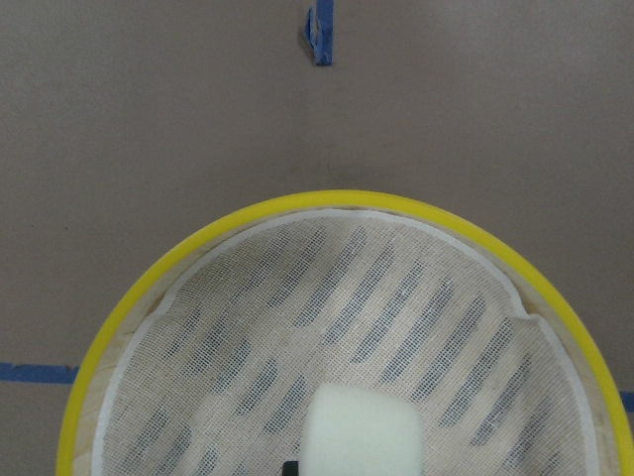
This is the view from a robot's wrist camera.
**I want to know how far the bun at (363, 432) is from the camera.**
12.2 centimeters

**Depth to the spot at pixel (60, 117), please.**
26.6 centimeters

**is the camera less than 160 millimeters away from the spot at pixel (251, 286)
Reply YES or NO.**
NO

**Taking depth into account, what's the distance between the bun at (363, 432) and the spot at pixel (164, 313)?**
12.0 centimeters

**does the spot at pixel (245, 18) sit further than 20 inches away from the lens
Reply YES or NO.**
NO

